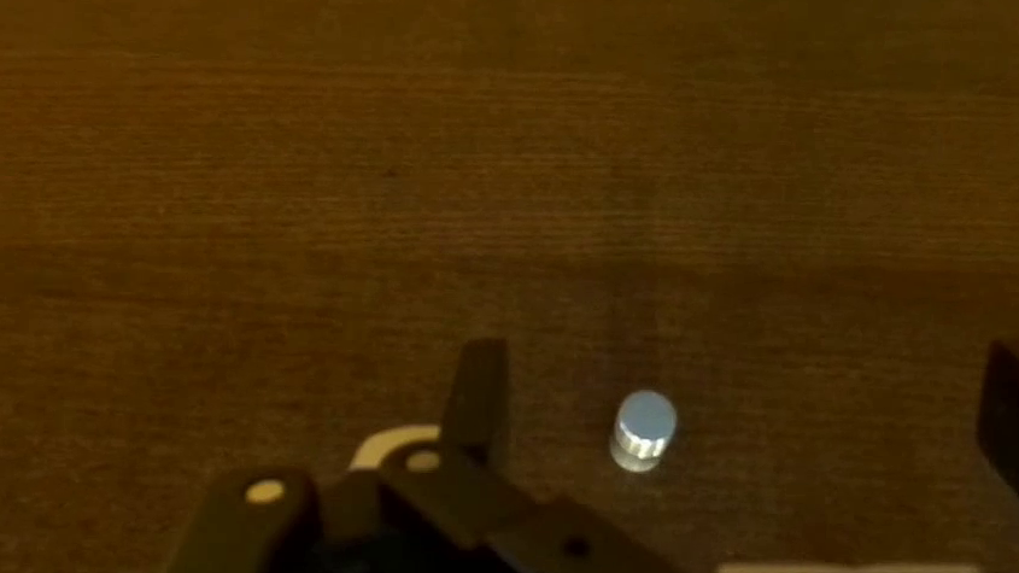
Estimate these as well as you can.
Any idea how wide the knob at pixel x=645, y=424 is? Measure in centimetres.
=> The width of the knob at pixel x=645, y=424 is 1.2cm.
Need the knob at pixel x=645, y=424's length. Measure in centimetres.
=> The longest visible dimension of the knob at pixel x=645, y=424 is 1.9cm.
camera to the knob at pixel x=645, y=424 distance pls
Measure in centimetres.
=> Measured from the camera, the knob at pixel x=645, y=424 is 18.2cm away.
